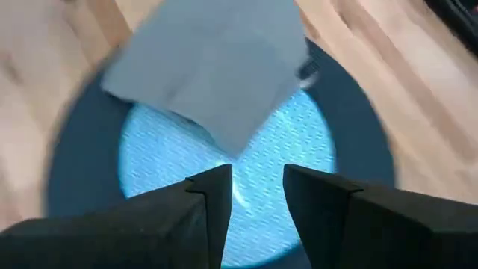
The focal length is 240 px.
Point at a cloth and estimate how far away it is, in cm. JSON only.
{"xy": [213, 57], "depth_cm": 28.6}
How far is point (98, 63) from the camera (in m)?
0.287
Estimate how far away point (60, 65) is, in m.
0.283
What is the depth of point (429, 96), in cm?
31.7
